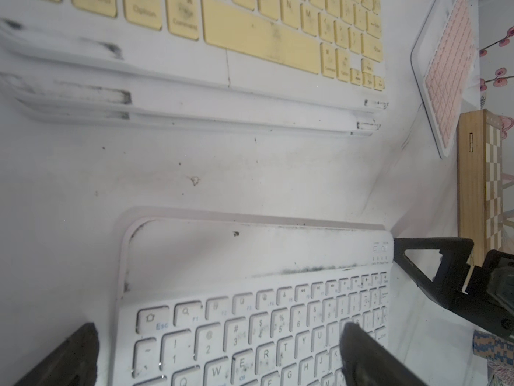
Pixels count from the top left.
<question>Relative to my gripper, is the yellow keypad seen at (151,14) on the left or the right?
[A] right
[B] left</question>
<answer>[B] left</answer>
<question>How far in the gripper's pointing direction does the yellow keypad seen at (151,14) lie beyond the fingertips?
[A] 4.9 centimeters
[B] 9.5 centimeters
[C] 2.5 centimeters
[D] 18.4 centimeters</question>
<answer>[A] 4.9 centimeters</answer>
